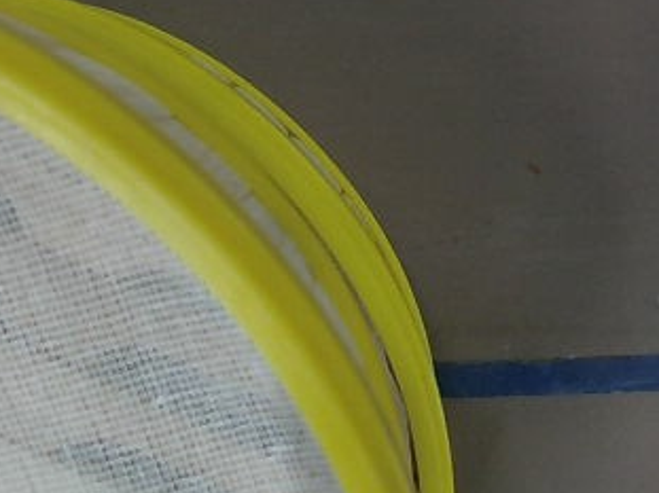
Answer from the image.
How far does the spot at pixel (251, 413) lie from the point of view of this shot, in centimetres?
The depth is 15.4 cm.
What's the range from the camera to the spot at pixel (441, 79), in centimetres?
Estimated at 25.4 cm.
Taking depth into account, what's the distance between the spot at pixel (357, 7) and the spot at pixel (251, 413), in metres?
I'd say 0.132 m.
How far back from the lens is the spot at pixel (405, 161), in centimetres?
The camera is 25.6 cm from the spot at pixel (405, 161).
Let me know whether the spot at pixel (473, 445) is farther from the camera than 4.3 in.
yes
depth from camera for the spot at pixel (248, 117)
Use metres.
0.185 m.
